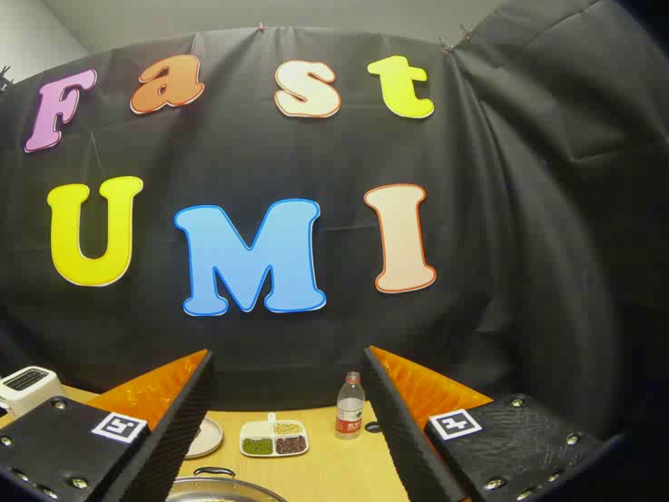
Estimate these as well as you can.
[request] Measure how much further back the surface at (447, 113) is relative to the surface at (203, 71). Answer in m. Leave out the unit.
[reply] 0.140
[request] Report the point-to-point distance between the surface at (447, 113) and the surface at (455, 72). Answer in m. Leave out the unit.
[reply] 0.191
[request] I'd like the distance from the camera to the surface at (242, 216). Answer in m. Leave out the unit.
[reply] 0.579
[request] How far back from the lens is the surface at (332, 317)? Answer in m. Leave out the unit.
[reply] 0.639
